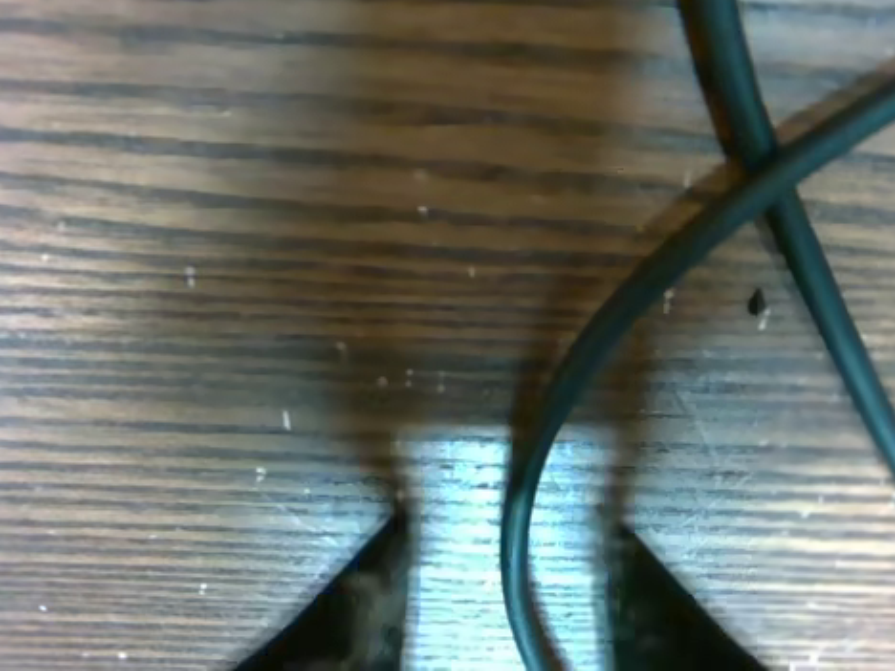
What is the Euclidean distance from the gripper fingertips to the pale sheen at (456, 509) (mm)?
That's about 10 millimeters.
